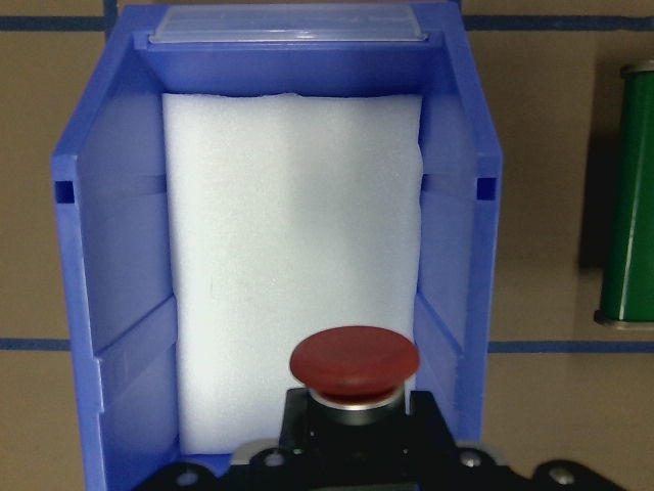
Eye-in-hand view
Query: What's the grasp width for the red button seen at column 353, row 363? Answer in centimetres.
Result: 3.9 cm
